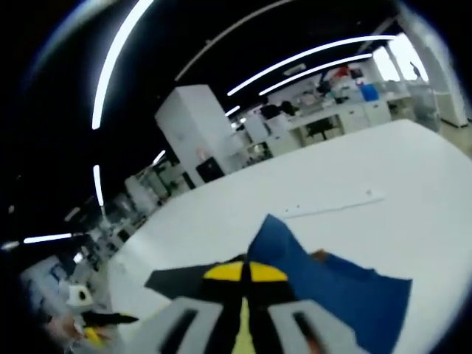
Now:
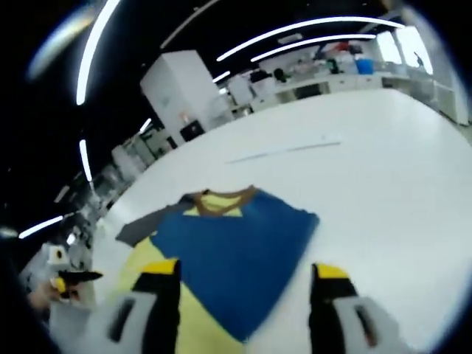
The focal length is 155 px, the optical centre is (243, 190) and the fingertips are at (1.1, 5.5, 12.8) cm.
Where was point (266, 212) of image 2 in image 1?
[349, 281]
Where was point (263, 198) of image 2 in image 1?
[339, 263]
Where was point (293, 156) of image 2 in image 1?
[338, 216]
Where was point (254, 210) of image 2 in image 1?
[333, 276]
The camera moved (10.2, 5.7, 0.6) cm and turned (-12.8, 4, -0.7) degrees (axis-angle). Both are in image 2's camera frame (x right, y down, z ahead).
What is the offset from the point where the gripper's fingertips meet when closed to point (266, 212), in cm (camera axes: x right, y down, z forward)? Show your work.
In image 1: (349, 281)
Lens distortion: too large to triangulate
Depth ≈ 20.2 cm
Right of the camera = (x − centre x) × depth ÷ focal length = (266 − 243) × 20.2 ÷ 155 = 3.0 cm
Down from the camera = (y − centre y) × depth ÷ focal length = (212 − 190) × 20.2 ÷ 155 = 2.9 cm
From the fingertips = (right, down, depth) − fingertips = (3.0, 2.9, 20.2) − (1.1, 5.5, 12.8) = (1.9, -2.6, 7.4) cm
Between the fingers? no
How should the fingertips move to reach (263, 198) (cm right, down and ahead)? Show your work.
In image 1: (339, 263)
Lens distortion: too large to triangulate
Depth ≈ 22.4 cm
Right of the camera = (x − centre x) × depth ÷ focal length = (263 − 243) × 22.4 ÷ 155 = 2.9 cm
Down from the camera = (y − centre y) × depth ÷ focal length = (198 − 190) × 22.4 ÷ 155 = 1.2 cm
From the fingertips = (right, down, depth) − fingertips = (2.9, 1.2, 22.4) − (1.1, 5.5, 12.8) = (1.8, -4.3, 9.6) cm
Between the fingers? no
